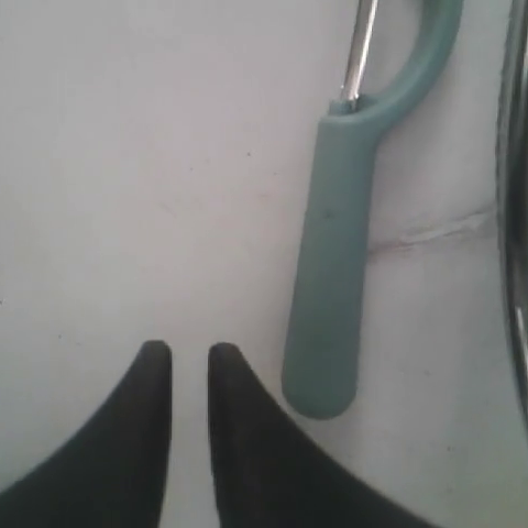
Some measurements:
fingertip offset to the pale teal peeler at column 332, row 253: 4 cm right / 1 cm up / 5 cm forward.
